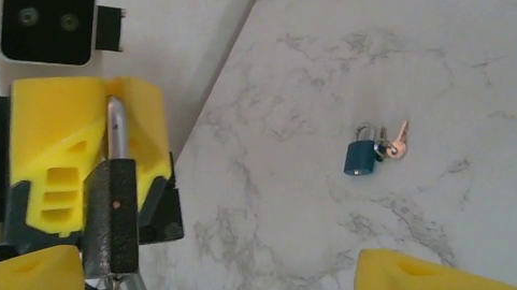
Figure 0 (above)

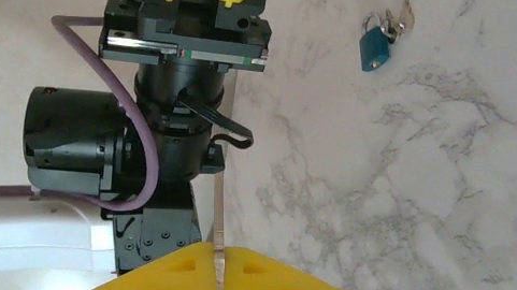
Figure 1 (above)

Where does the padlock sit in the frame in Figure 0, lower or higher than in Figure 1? Lower
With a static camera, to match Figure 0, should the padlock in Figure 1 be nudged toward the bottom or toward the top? Toward the bottom
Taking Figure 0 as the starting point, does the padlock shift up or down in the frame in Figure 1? Up
